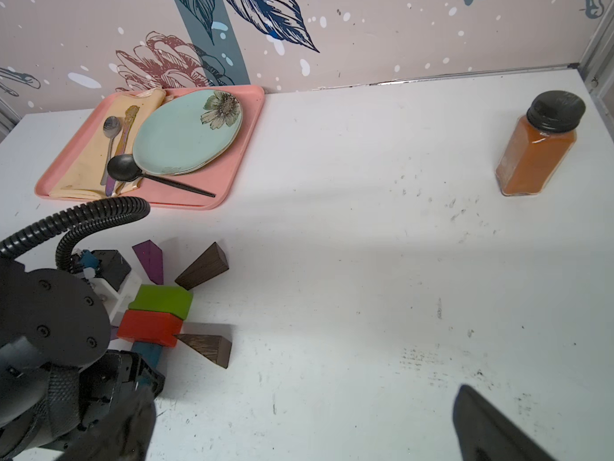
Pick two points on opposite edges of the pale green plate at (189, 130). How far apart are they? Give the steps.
Actual size: about 19.6 cm
Opposite edges: (135, 159), (241, 106)
Size in pixels = sqrt((241 - 135)^2 + (159 - 106)^2) = 119 px
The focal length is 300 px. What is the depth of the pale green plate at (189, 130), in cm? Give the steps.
Distance from the camera = focal length * actual size / size in pixels = 300 * 19.6 / 119 = 49.4 cm
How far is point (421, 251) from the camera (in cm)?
34.7
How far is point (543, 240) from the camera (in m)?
0.327
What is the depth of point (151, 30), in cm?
53.8
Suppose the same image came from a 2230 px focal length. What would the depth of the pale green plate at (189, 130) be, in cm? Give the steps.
Distance from the camera = focal length * actual size / size in pixels = 2230 * 19.6 / 119 = 367.3 cm
